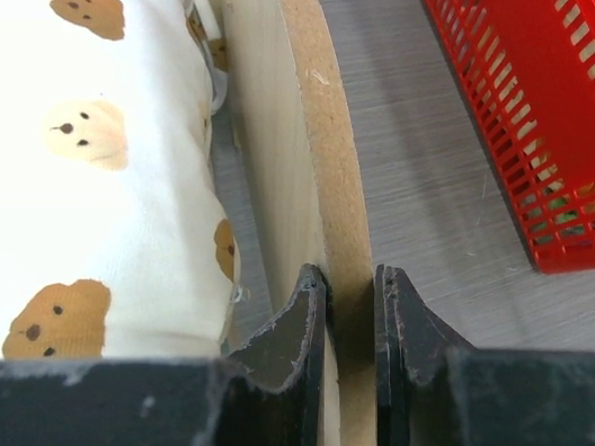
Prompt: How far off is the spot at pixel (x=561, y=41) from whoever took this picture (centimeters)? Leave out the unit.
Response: 35.6

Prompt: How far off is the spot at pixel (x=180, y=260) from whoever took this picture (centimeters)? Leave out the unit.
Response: 18.2

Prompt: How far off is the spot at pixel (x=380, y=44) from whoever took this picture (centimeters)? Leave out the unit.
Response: 55.0

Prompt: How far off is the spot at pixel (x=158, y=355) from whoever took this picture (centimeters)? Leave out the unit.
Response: 17.4

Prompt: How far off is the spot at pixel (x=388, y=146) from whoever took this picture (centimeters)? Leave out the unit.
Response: 51.3

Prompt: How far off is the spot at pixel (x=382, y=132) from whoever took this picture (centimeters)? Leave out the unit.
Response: 51.8

